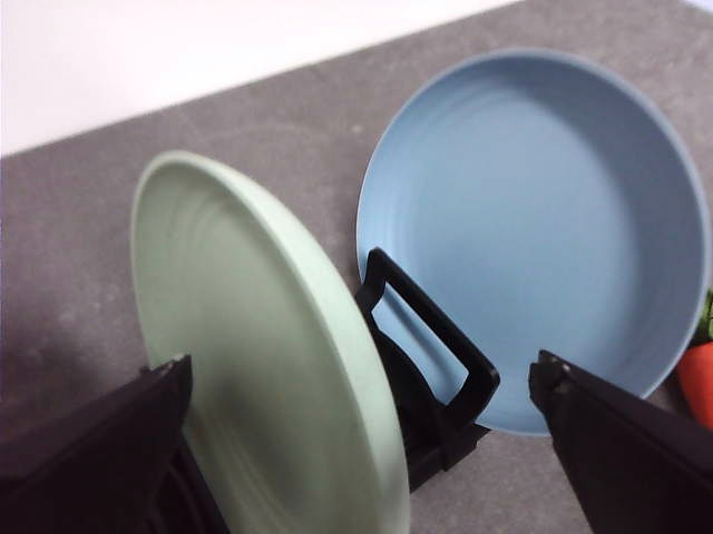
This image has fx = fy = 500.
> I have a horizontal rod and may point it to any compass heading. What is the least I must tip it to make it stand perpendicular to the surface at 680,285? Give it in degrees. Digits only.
18
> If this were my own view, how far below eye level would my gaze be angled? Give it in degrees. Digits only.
50
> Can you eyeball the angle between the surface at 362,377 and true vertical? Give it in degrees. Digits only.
56
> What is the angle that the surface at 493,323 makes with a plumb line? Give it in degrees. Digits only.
35
